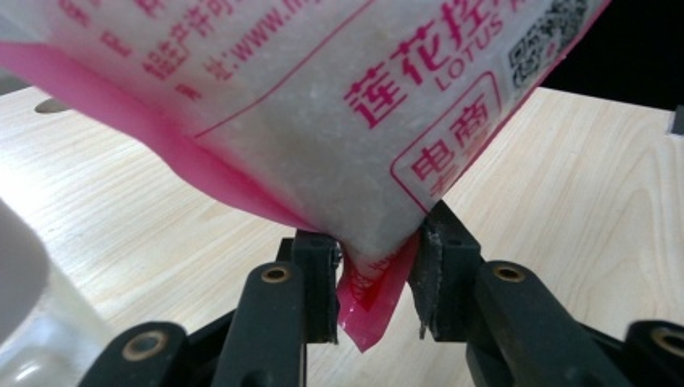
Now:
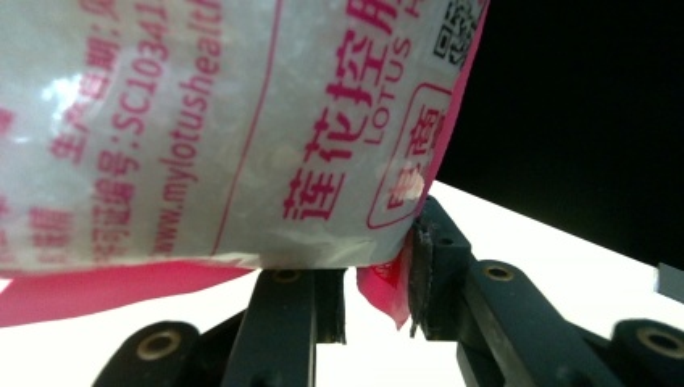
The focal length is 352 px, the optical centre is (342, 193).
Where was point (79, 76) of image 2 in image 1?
out of view
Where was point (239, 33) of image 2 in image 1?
out of view
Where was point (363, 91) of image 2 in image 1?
moved
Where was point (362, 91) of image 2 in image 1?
moved
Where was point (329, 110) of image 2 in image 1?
moved
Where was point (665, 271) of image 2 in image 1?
[676, 111]
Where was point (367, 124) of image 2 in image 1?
moved
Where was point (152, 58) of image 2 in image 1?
out of view
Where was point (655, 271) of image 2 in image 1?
[667, 114]
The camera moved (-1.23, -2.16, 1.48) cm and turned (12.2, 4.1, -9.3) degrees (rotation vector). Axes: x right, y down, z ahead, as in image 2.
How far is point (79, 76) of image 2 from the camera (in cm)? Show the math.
In image 1: out of view, so can't triangulate
Depth by eye ≈ 4.5 cm
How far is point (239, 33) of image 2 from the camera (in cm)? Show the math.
In image 1: out of view, so can't triangulate
Depth by eye ≈ 4.7 cm
